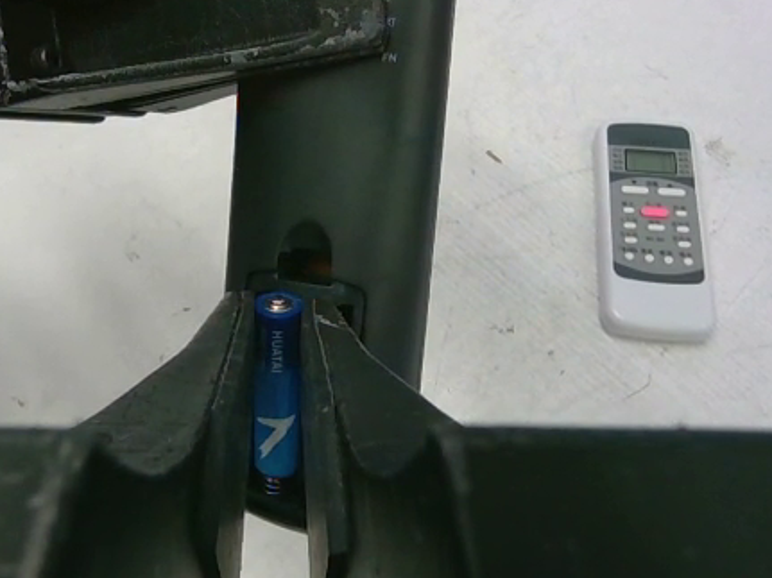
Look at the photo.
need to line the fingers up with the white remote, which way, left or right? -> right
How far is the white remote beyond where the jaws currently end, along the gripper axis? -> roughly 0.180 m
you're the gripper. is the blue battery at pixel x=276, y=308 less than 0.02 m from your fingertips? -> yes
